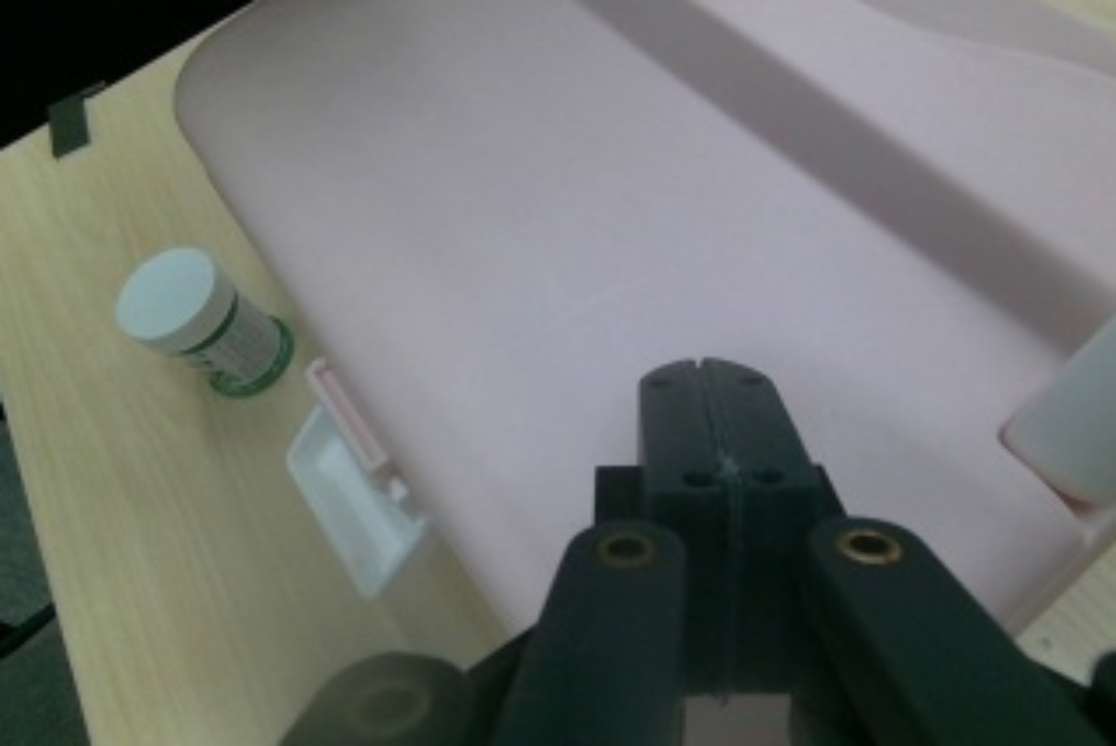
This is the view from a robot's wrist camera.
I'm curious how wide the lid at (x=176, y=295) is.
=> 3.7 cm
